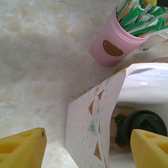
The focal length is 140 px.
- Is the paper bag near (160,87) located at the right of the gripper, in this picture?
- Yes.
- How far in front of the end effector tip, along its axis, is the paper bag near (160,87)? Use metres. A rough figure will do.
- 0.12 metres.
